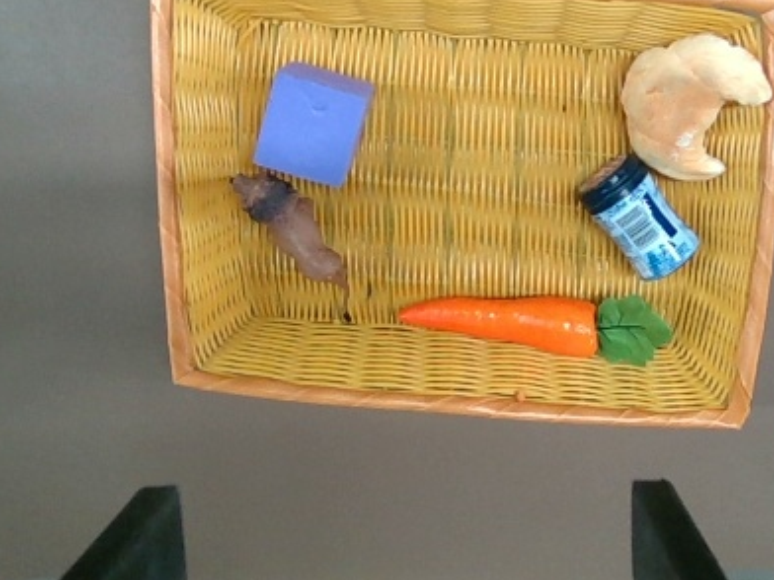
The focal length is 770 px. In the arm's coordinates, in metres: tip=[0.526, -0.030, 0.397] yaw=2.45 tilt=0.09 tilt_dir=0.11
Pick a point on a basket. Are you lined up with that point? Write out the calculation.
Basket: pixel (498, 70)
Going straight down, the gripper lands at: (474, 201)
Error right in the image: about 0.017 m
Error up in the image: about 0.092 m
Image right, in the arm's axes = (cos(yaw), sin(yaw)) = (cos(2.45), sin(2.45)) = (-0.770, 0.638)
Image up, in the arm's axes = (-sin(yaw), cos(yaw)) = (-0.638, -0.770)
Move = error right * image right + error up * image up = 0.017 * (-0.770, 0.638) + 0.092 * (-0.638, -0.770) = (-0.072, -0.060) m
Target = tip + move = (0.526, -0.030) + (-0.072, -0.060) = (0.454, -0.090) m
Length of the move = sqrt((-0.072)^2 + (-0.060)^2) = 0.094 m
Lined up (within 0.02 m)? 0.094 >= 0.02, so no
